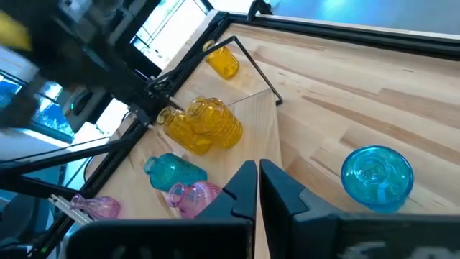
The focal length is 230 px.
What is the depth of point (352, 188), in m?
0.26
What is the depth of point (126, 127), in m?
0.80
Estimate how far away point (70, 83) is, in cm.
22.1
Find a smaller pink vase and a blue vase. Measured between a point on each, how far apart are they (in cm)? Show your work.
Smaller pink vase: pixel (101, 207), depth ≈ 58.1 cm
Blue vase: pixel (377, 175), depth ≈ 24.3 cm
Gap in the image plane ≈ 50.6 cm
Depth gap = 58.1 - 24.3 = 33.8 cm
Straight-line distance = √(gap in the image plane² + depth gap²) = √(50.6² + 33.8²) = 60.9 cm
